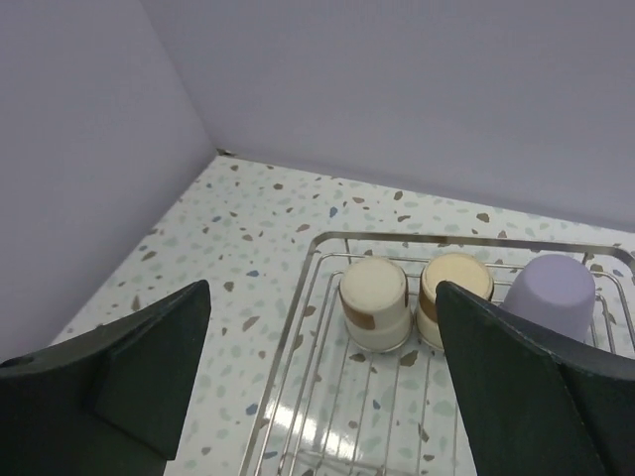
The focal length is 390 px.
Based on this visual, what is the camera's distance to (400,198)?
0.596m

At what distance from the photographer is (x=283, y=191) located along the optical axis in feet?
2.172

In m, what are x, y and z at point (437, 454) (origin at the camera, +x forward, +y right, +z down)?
(0.377, 0.109, 0.206)

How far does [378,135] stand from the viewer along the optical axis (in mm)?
568

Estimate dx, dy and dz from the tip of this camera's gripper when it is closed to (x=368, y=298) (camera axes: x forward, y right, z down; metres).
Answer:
(0.221, 0.042, 0.034)

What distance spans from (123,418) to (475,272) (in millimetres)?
337

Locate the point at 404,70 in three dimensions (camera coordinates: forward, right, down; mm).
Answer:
(471, 96, -210)

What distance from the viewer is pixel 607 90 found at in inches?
15.08

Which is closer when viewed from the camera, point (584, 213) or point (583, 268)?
point (583, 268)

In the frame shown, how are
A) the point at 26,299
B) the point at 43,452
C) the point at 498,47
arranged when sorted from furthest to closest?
1. the point at 26,299
2. the point at 498,47
3. the point at 43,452

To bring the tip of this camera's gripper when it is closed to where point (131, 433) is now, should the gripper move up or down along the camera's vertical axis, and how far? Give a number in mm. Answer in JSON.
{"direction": "down", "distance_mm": 26}

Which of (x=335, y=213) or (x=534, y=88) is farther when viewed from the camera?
(x=335, y=213)

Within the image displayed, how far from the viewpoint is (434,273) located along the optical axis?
375 millimetres

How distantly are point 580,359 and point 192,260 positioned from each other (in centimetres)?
59.2

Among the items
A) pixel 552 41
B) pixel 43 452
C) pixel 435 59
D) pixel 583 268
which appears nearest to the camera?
pixel 43 452

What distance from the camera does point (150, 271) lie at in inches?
24.12

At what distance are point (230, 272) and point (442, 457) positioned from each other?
1.194 ft

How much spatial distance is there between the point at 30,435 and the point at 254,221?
0.580 m

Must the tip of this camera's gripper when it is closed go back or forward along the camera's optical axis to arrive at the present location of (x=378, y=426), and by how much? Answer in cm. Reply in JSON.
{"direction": "forward", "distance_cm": 25.5}

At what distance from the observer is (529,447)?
81 mm

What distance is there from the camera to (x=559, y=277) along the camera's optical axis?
0.320 meters

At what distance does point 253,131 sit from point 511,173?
0.434 meters

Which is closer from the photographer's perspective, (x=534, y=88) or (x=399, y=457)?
(x=399, y=457)

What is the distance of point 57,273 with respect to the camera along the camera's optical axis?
1.912 ft

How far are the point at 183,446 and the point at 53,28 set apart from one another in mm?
551

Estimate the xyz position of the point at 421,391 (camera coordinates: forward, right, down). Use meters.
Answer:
(0.417, 0.103, 0.158)

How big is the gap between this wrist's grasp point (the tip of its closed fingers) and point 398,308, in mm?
242
